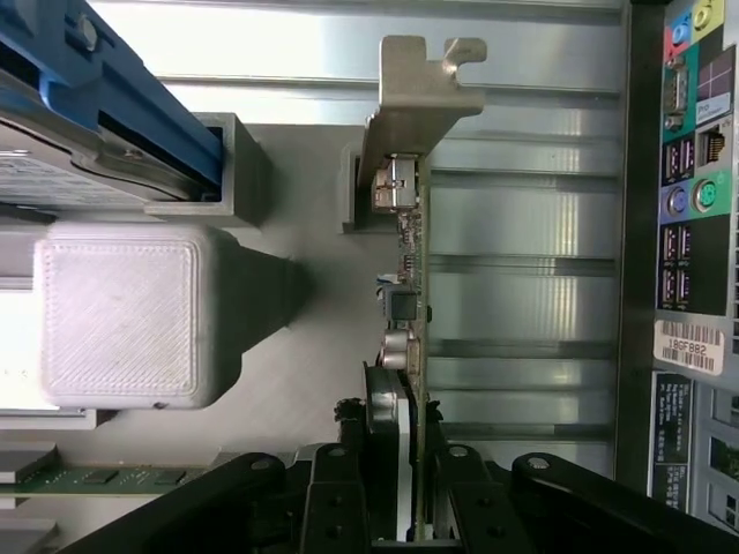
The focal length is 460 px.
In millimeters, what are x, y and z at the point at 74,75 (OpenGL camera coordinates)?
(-52, 37, -80)

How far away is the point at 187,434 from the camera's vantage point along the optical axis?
0.209m

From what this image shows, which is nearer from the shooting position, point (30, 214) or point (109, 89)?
point (109, 89)

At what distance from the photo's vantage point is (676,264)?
0.613ft

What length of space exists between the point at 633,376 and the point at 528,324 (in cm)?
5.0

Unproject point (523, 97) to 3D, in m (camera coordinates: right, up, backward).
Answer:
(0.073, 0.087, -0.213)

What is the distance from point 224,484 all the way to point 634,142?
8.15 inches

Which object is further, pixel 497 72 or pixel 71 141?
pixel 497 72

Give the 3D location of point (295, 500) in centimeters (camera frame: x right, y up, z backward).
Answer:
(-1.6, -4.6, -9.6)

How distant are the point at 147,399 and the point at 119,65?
72mm

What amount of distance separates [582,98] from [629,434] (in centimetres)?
15.6

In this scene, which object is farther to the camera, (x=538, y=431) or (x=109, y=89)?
(x=538, y=431)

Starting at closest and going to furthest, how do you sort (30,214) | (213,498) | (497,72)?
(213,498) < (30,214) < (497,72)

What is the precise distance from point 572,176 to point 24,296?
0.251m

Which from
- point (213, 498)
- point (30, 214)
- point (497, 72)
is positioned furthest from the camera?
point (497, 72)

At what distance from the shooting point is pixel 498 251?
21.6 centimetres

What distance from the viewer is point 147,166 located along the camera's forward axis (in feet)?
0.415

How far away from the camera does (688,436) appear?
200 millimetres

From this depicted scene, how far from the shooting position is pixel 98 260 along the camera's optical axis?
6.6cm

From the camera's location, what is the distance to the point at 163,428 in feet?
0.683

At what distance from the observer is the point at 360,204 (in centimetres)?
18.6

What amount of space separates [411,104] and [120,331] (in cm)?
7.5

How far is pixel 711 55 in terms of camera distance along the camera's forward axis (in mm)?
170
